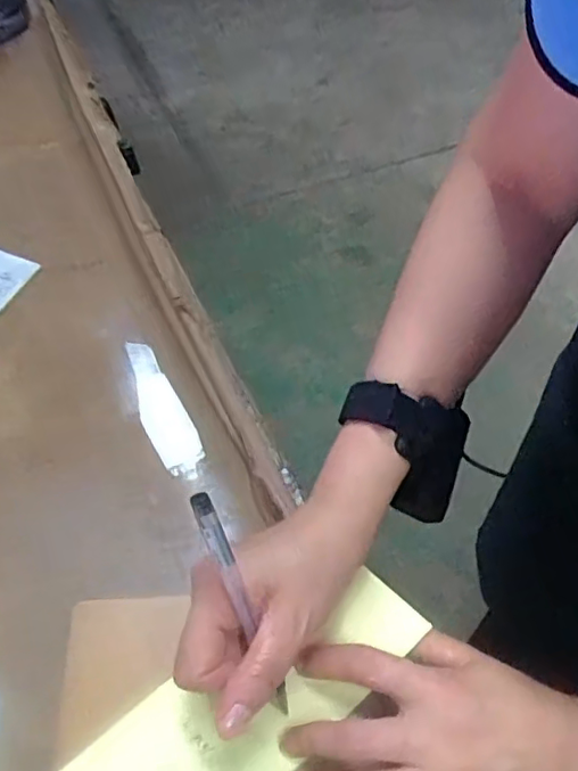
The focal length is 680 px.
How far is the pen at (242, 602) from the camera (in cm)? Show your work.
Edges: (197, 493), (284, 713)
Actual size across the line of sight ≈ 11.2 cm
Size in pixels = √((284 − 197)² + (713 − 493)²) = 237 px
Depth = focal length × actual size / size in pixels = 680 × 11.2 / 237 = 32.1 cm
